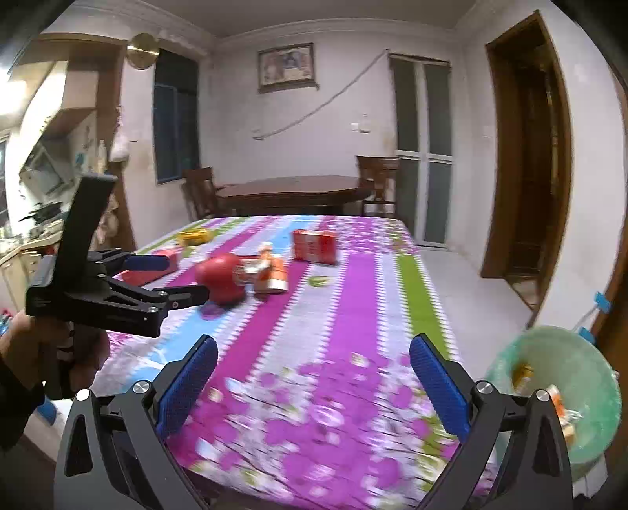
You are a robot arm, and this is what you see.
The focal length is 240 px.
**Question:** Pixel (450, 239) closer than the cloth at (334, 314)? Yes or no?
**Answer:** no

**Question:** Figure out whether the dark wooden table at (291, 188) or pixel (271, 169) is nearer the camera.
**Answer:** dark wooden table at (291, 188)

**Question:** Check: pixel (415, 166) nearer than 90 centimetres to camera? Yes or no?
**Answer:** no

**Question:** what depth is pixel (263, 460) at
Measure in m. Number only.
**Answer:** 0.123

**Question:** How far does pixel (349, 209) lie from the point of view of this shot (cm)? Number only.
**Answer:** 228.5

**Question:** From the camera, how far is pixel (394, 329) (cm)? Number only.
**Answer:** 24.8

